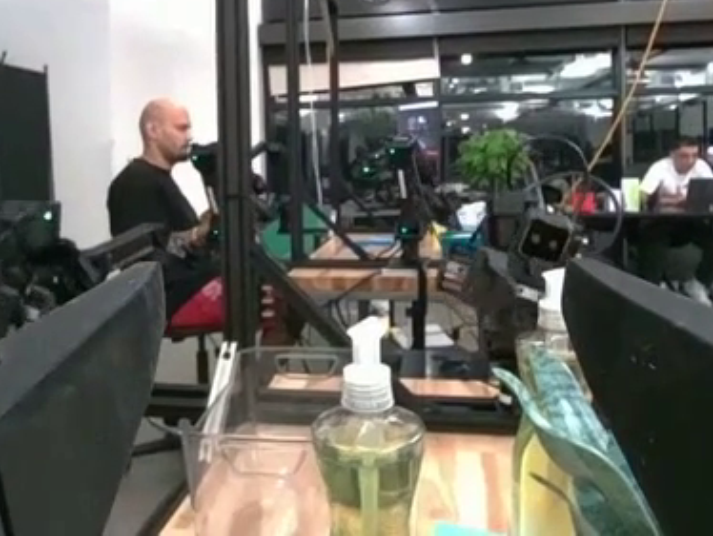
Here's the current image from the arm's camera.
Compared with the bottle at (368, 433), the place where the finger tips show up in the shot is higher.
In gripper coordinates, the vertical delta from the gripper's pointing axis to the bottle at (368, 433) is 18.4 cm down.
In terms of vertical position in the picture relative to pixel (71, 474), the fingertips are further up.
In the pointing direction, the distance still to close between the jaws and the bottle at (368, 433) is 17.0 cm.
